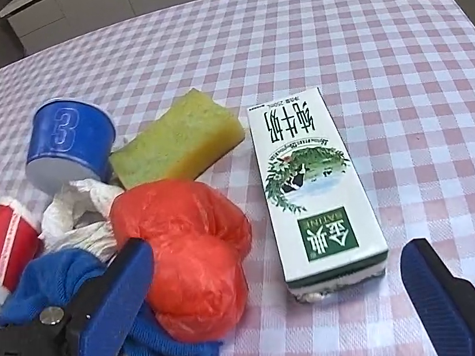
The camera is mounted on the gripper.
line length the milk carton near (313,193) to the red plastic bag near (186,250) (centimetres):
7.5
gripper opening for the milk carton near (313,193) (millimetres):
52
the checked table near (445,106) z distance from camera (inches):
10.3
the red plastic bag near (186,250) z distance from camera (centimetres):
17.5
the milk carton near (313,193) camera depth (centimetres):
19.2
